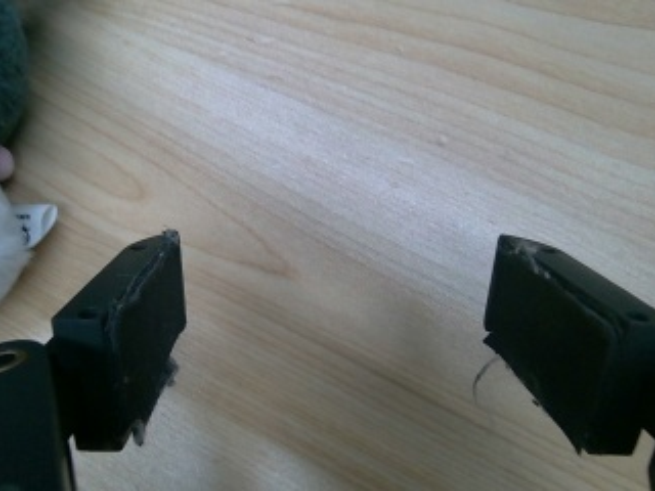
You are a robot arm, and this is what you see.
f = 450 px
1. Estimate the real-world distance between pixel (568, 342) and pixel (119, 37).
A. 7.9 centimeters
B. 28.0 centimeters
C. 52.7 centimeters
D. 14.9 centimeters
D.
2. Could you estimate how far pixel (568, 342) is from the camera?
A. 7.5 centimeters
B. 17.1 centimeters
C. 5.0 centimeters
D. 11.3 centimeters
A.
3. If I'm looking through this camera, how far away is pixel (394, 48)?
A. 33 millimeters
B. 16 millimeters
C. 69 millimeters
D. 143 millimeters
D.
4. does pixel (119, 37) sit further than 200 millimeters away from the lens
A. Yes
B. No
B.
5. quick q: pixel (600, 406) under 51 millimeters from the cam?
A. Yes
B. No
B.
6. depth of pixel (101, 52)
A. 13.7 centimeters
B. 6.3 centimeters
A.
